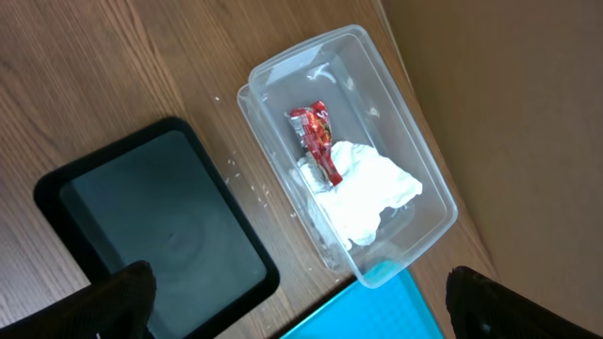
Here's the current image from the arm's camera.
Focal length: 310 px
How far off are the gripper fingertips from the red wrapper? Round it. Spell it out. thirty-eight centimetres
